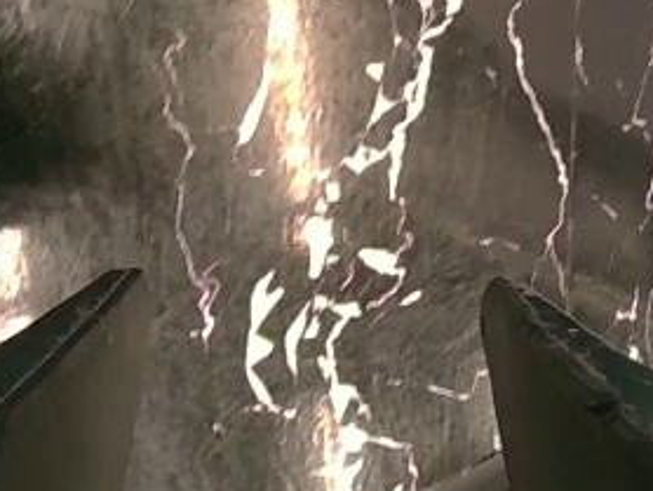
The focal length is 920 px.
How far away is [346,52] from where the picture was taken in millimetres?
202

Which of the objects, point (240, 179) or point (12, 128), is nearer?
point (12, 128)

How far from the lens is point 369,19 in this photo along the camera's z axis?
0.203m

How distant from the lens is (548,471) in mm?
114

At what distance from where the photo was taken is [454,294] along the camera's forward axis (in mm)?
247

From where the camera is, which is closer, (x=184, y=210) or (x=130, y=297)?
(x=130, y=297)

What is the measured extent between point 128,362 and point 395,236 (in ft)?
0.336

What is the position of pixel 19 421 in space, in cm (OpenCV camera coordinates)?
(-3.0, 1.7, 9.2)

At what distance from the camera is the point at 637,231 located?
0.284m

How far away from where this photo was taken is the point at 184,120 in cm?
18.6

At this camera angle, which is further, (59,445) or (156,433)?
(156,433)

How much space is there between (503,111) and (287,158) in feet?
0.215

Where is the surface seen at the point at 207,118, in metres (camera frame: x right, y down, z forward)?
(-0.025, -0.026, 0.189)

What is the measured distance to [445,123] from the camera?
0.741ft

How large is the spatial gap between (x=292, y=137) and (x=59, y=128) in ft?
0.172

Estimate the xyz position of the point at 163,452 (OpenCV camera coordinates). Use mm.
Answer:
(-37, 46, 210)

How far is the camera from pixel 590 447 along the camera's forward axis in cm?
9.6

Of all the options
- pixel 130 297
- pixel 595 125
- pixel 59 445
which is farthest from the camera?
pixel 595 125

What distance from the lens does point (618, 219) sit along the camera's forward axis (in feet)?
0.910

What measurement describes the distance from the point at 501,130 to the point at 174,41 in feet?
0.314

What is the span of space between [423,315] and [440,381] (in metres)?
0.023

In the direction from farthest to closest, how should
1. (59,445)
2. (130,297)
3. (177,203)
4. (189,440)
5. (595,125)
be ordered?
1. (595,125)
2. (189,440)
3. (177,203)
4. (130,297)
5. (59,445)

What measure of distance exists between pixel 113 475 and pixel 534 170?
6.09 inches
